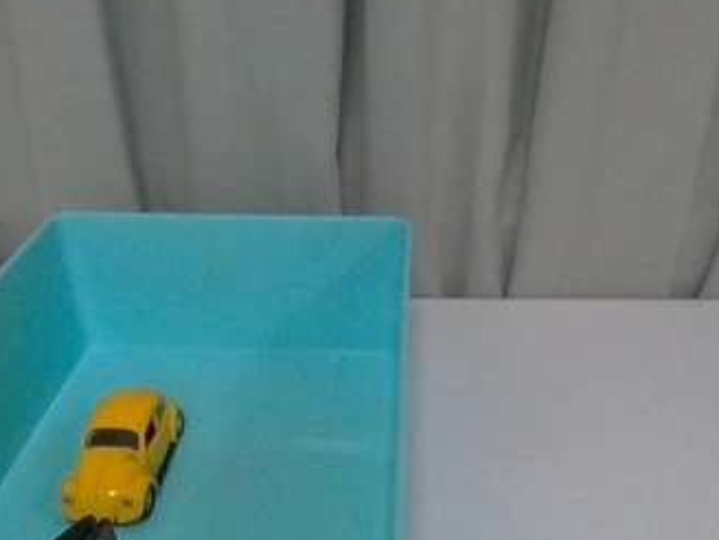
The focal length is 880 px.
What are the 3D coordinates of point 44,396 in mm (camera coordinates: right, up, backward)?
(-194, -78, -538)

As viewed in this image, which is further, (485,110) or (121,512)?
(485,110)

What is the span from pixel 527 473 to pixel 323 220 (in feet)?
0.658

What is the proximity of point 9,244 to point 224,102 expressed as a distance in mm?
200

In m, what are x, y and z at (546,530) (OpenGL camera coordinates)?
(0.100, -0.138, -0.454)

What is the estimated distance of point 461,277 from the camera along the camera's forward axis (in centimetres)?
65.2

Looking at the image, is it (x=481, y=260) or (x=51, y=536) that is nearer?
(x=51, y=536)

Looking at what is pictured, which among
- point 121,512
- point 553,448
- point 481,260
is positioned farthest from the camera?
point 481,260

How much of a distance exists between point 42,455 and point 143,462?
0.090 meters

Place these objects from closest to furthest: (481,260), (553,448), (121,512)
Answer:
(121,512) → (553,448) → (481,260)

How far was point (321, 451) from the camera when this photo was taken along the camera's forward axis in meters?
0.511

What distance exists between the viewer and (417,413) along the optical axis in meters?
0.562

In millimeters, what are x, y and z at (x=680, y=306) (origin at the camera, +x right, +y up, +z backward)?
(259, -29, -699)

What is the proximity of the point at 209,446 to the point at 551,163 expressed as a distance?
29.8 centimetres

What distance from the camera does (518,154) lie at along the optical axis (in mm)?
615

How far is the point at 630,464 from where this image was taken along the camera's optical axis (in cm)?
51.1

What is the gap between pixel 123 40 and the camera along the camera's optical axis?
1.932ft

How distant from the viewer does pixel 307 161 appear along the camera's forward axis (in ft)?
1.988

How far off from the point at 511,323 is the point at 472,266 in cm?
6.2

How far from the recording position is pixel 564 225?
0.627 metres

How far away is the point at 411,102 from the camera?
0.589 m

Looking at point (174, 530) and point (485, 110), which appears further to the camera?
point (485, 110)

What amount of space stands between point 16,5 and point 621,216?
425mm
